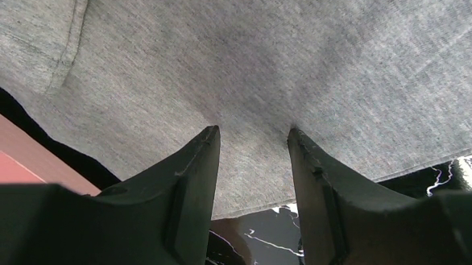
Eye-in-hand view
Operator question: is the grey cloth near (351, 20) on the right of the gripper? yes
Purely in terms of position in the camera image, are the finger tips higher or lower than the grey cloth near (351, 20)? lower
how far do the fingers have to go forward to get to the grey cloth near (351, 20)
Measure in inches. 0.4 inches
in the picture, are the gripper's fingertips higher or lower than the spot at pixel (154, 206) higher
